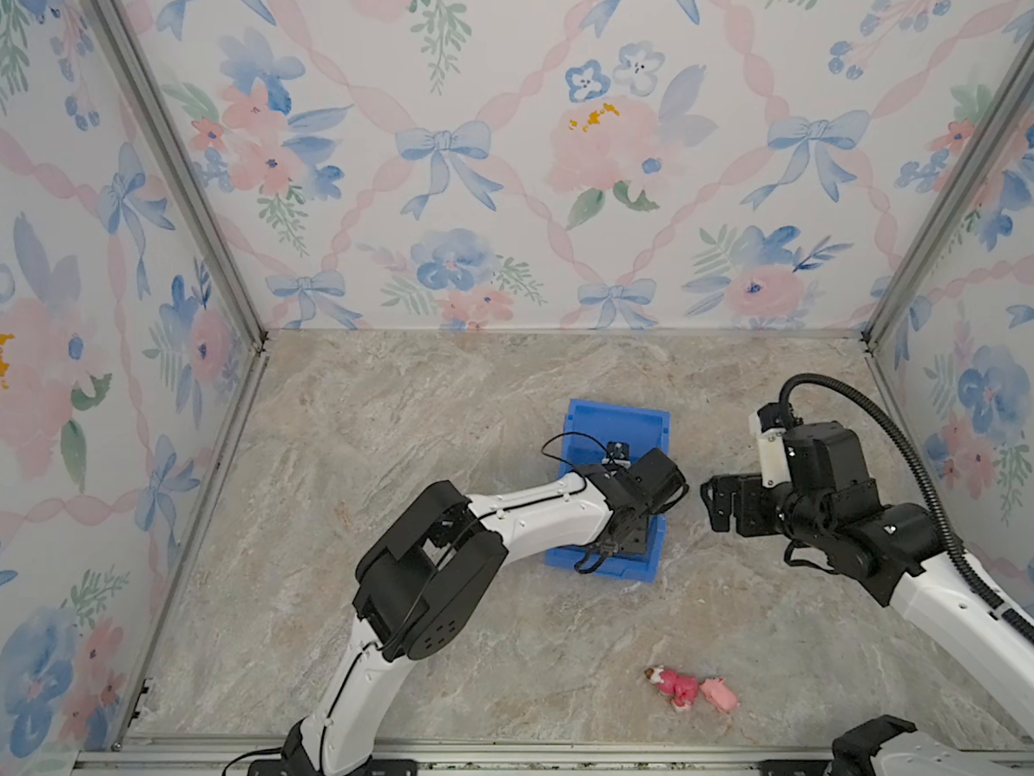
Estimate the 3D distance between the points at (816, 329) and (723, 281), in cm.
23.6
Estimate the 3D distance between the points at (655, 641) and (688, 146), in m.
0.717
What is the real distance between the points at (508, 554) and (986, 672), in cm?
36.9
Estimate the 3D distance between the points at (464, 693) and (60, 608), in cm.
48.3
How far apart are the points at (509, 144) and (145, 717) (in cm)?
91.7
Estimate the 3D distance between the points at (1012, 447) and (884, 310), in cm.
35.9
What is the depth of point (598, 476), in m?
0.714
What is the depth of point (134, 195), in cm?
89.4
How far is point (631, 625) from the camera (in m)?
0.883
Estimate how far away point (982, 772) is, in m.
0.552
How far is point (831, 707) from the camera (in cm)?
81.8
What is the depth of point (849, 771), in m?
0.662
